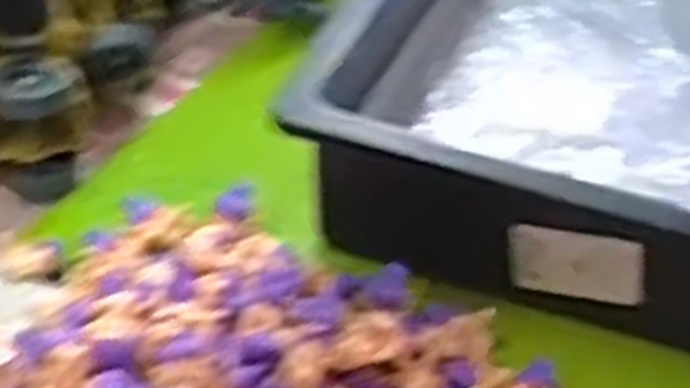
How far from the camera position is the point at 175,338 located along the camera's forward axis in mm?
547

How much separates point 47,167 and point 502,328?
25.6 centimetres

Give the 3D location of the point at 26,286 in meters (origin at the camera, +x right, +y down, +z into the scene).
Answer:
(-0.147, 0.043, 0.631)

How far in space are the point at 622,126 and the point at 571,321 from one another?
15.2 cm

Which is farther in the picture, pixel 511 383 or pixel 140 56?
pixel 140 56

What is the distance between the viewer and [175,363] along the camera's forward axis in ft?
1.78

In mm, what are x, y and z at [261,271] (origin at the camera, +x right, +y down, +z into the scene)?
(-39, 36, 627)

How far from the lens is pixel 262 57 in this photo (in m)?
0.82

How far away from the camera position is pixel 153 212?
0.67m

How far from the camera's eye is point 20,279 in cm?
63.7

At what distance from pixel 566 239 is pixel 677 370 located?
8.0 cm

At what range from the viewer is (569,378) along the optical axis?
23.64 inches

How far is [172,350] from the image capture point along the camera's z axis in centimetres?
54.4

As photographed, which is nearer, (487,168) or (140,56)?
(487,168)

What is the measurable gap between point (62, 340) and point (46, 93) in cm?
17.4

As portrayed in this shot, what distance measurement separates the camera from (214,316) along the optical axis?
58.7 cm

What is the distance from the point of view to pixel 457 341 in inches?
23.92

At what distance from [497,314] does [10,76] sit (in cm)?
26.8

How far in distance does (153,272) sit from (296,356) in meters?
0.10

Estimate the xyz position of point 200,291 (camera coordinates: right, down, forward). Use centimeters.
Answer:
(-6.3, 4.3, 59.6)
